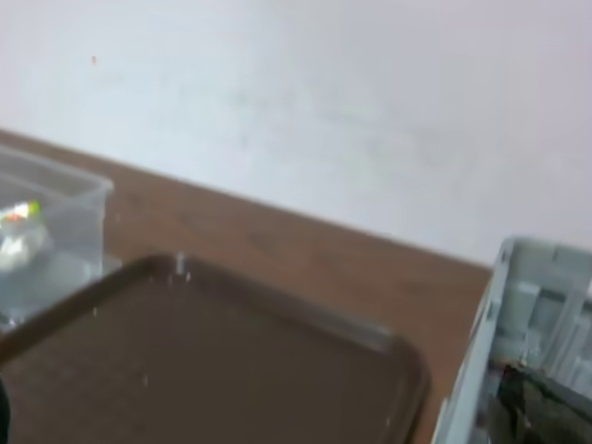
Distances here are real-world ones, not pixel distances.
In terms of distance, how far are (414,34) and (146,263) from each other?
1.260 feet

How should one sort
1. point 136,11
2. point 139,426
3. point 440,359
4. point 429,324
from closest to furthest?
1. point 139,426
2. point 440,359
3. point 429,324
4. point 136,11

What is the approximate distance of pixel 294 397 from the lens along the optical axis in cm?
37.0

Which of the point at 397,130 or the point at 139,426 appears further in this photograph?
the point at 397,130

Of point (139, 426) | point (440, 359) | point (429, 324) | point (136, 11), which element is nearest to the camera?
point (139, 426)

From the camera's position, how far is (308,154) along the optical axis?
0.659 metres

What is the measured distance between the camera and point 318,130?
64.2 cm

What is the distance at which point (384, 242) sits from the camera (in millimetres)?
642

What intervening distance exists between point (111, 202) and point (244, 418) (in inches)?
16.38

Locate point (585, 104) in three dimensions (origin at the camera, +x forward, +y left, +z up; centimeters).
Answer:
(52.5, -28.4, 11.7)

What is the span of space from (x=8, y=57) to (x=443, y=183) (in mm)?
779

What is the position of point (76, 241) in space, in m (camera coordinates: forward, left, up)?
(0.435, 0.202, -0.018)

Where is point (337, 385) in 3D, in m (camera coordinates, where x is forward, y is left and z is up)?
(0.389, -0.031, -0.128)

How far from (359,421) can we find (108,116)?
63.8 cm

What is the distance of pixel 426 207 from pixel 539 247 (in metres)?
0.190

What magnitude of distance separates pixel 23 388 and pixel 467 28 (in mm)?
539

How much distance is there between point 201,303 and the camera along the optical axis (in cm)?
46.4

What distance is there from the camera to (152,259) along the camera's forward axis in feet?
1.658

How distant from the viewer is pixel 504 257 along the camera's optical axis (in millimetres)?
425

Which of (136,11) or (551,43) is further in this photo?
(136,11)

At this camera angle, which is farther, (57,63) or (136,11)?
(57,63)

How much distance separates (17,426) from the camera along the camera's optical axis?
308mm

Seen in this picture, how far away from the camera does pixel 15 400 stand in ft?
1.071
